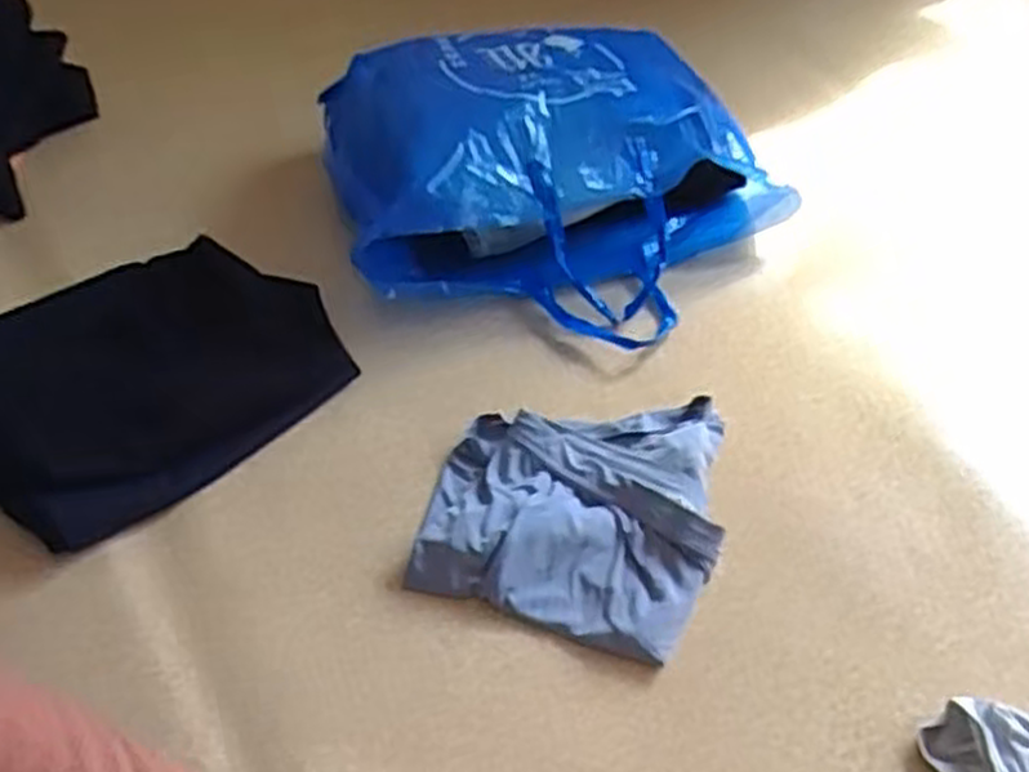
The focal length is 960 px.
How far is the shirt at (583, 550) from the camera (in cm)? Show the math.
Endpoints: (414, 538), (723, 536)
Real size: about 24.3 cm
Size in pixels = sqrt((723 - 414)^2 + (538 - 536)^2) = 309 px
Depth = focal length * real size / size in pixels = 960 * 24.3 / 309 = 75.5 cm
